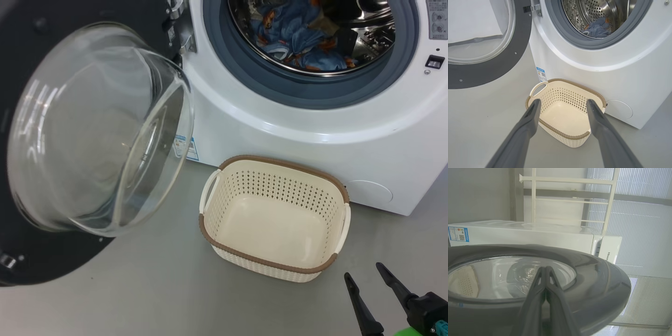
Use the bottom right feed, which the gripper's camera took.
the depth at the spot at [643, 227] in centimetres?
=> 123.2
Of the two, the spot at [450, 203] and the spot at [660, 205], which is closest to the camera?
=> spot at [450, 203]
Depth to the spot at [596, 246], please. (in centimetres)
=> 47.3
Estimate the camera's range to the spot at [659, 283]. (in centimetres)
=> 145.2
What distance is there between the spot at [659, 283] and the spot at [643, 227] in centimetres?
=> 74.8
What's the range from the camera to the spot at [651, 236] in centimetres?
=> 126.3
